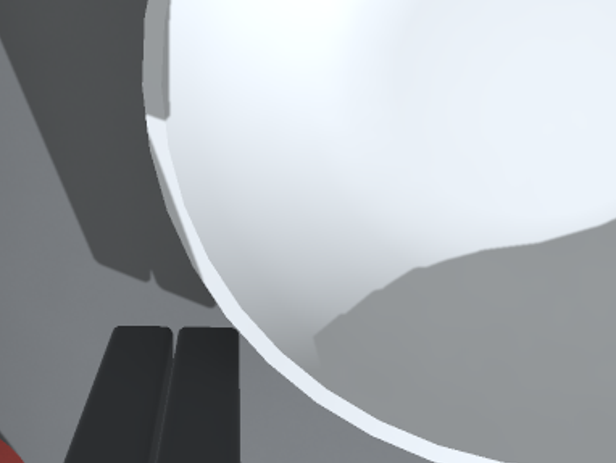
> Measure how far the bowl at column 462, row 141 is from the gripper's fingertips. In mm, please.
Close to 62 mm.
